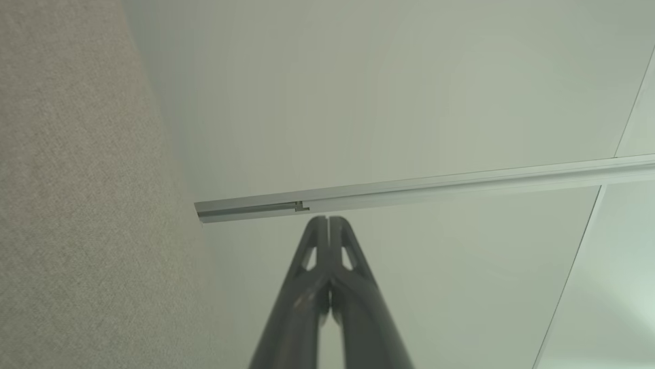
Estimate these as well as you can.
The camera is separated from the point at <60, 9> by two hundred thirty-four millimetres.
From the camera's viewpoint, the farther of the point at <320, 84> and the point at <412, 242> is the point at <412, 242>.
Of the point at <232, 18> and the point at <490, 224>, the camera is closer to the point at <232, 18>.
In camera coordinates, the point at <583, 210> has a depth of eight hundred seventy-seven millimetres.
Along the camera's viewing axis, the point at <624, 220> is eight hundred ninety-four millimetres out.
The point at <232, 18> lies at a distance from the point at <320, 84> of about one hundred ninety-nine millimetres.
